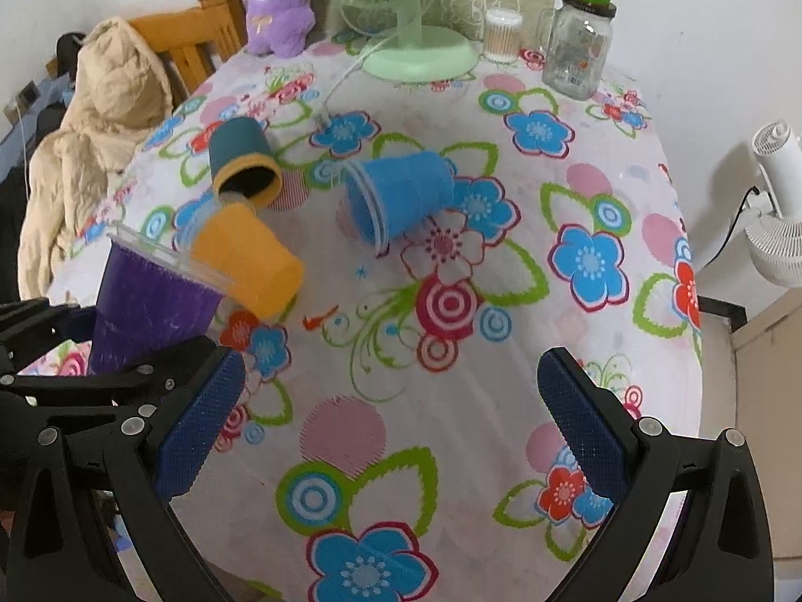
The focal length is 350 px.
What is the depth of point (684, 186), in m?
0.56
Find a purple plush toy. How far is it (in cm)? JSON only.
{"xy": [278, 6], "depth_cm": 43.8}
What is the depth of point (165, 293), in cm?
13.0
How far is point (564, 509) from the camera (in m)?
0.17
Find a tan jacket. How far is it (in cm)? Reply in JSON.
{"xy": [101, 127], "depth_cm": 54.5}
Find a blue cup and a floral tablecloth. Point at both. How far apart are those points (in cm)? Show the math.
Blue cup: at (399, 201), depth ≈ 24.8 cm
Floral tablecloth: at (507, 316), depth ≈ 24.9 cm
Gap across the image ≈ 11.6 cm
Depth gap = 24.9 − 24.8 = 0.1 cm
Total distance = √(gap across the image² + depth gap²) = √(11.6² + 0.1²) = 11.6 cm
